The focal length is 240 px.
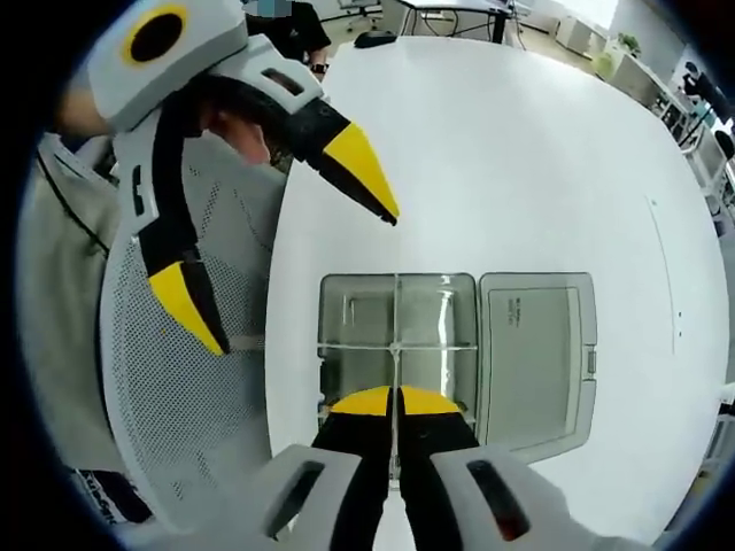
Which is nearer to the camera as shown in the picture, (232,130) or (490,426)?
(232,130)

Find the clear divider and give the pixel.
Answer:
[395, 344]

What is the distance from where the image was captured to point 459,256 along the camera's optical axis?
0.223 m

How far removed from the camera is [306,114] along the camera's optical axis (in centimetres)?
8.9

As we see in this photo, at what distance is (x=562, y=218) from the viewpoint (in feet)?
0.726

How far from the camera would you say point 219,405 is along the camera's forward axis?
197 millimetres

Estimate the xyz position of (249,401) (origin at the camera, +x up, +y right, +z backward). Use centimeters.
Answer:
(-14.1, -15.7, -22.3)

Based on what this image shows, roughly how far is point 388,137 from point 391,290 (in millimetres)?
198

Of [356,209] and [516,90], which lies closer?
[356,209]

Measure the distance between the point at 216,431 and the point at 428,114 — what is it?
0.481 metres

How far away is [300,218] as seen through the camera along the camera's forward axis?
253mm

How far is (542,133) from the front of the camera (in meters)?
0.255

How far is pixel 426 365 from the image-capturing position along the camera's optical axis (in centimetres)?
20.3

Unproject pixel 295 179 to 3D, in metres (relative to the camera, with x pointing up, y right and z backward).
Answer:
(0.124, -0.111, -0.269)

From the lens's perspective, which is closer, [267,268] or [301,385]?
[301,385]

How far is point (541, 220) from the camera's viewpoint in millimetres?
223

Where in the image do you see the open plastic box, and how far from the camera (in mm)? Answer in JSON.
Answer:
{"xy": [345, 344], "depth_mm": 214}

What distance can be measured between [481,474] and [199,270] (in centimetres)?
13.8

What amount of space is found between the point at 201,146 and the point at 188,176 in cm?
3.5
